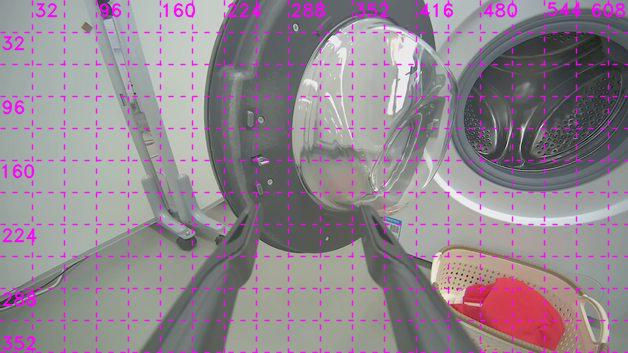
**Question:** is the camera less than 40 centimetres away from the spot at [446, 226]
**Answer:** No

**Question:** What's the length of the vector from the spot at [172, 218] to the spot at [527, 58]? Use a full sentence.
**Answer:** In the real scene, the spot at [172, 218] and the spot at [527, 58] are separated by 89.9 centimetres, point to point.

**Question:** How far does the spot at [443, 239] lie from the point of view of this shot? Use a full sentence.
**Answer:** From the viewpoint of this photo, the spot at [443, 239] is 58.3 centimetres away.

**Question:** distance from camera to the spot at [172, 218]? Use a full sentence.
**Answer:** The camera is separated from the spot at [172, 218] by 68.8 centimetres.

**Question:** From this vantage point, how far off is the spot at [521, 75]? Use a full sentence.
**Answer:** The spot at [521, 75] lies at roughly 43.0 centimetres from the camera.

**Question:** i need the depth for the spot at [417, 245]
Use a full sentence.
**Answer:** The distance from the camera to the spot at [417, 245] is 62.3 centimetres.

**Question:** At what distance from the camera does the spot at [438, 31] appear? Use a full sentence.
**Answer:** The spot at [438, 31] lies at roughly 43.6 centimetres from the camera.

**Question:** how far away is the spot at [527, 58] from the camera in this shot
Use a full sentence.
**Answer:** The camera is separated from the spot at [527, 58] by 40.9 centimetres.

